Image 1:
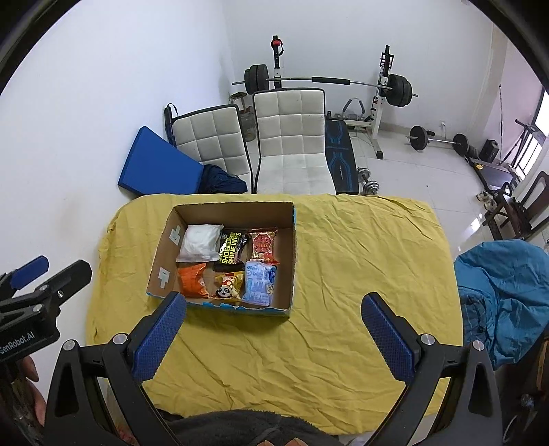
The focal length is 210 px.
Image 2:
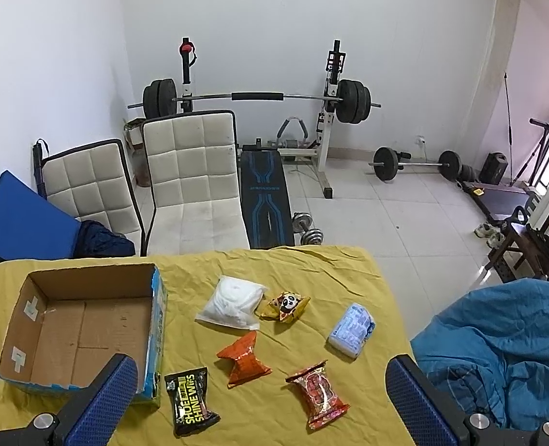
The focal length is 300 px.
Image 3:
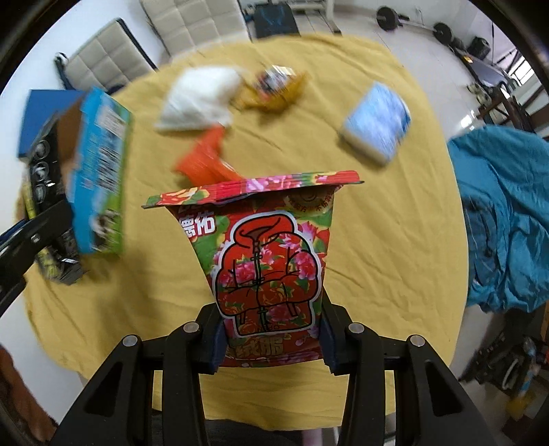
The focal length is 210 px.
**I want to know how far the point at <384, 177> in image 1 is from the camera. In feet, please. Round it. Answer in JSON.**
{"value_ft": 5}

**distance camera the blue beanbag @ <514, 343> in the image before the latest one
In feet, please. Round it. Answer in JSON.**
{"value_ft": 2}

